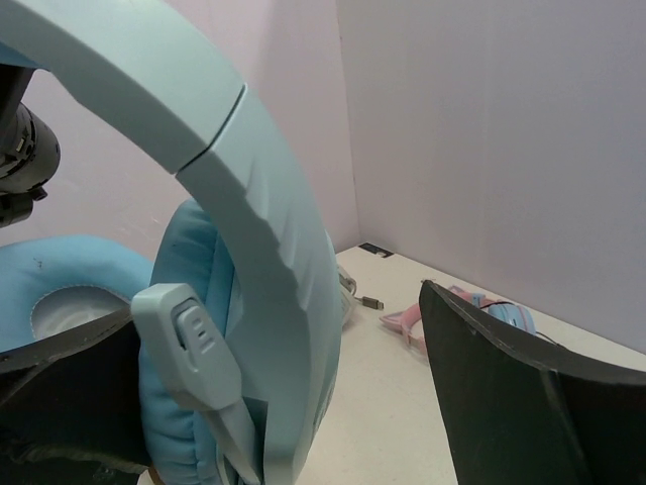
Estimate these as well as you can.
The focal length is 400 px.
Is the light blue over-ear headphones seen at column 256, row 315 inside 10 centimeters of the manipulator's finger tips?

yes

